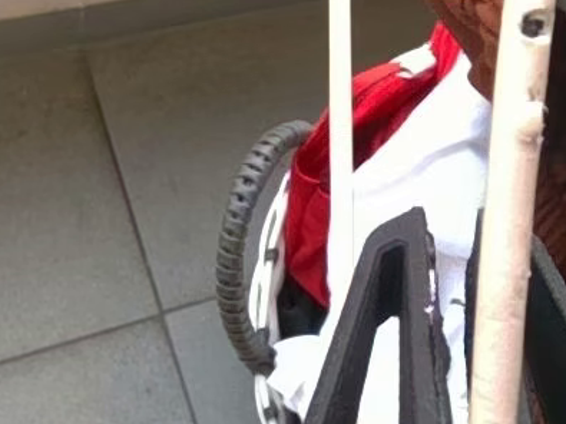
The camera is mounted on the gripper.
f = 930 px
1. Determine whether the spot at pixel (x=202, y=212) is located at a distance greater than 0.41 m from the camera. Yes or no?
yes
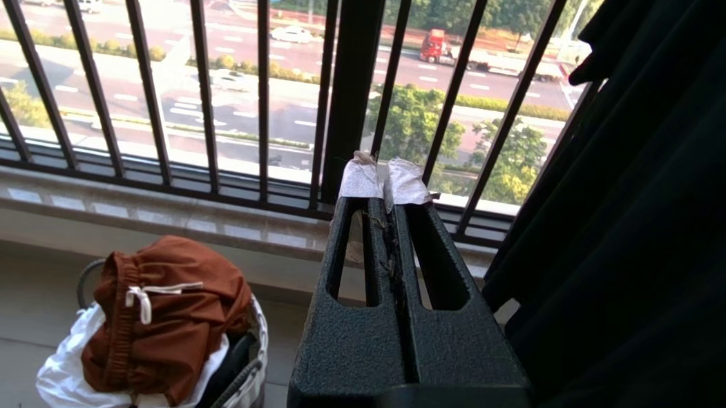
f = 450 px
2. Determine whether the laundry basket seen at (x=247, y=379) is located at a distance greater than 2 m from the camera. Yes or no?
no
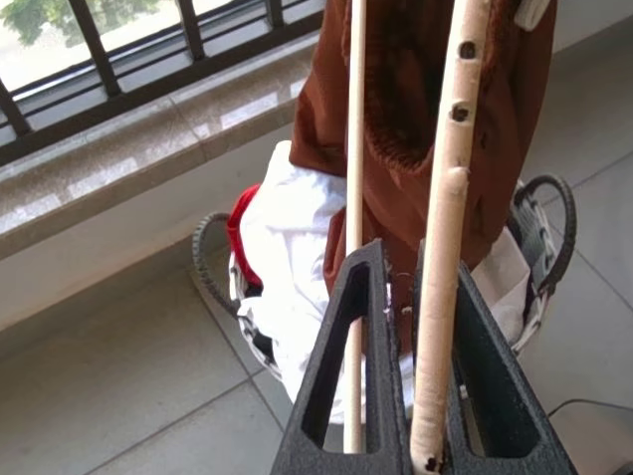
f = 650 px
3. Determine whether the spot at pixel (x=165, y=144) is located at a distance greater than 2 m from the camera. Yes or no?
no
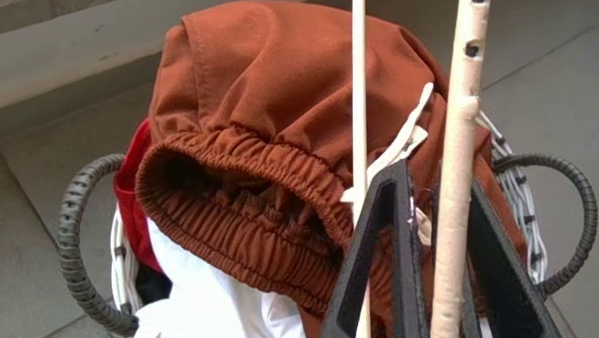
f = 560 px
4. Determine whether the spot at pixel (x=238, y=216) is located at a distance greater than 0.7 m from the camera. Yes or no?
no
